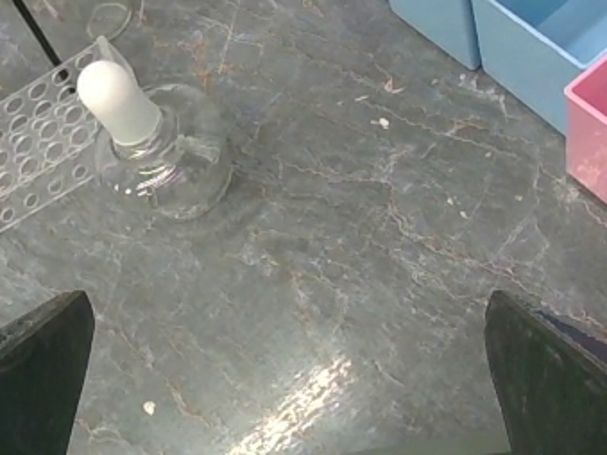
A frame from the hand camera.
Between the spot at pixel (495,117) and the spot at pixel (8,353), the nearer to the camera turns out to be the spot at pixel (8,353).
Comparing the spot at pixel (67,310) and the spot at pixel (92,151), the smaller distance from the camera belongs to the spot at pixel (67,310).
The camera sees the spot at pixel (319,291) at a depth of 37.0 cm.
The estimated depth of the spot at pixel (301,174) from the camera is 40.4 cm.
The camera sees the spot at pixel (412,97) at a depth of 40.1 cm.
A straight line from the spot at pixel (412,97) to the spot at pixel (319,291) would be 12.4 cm long.
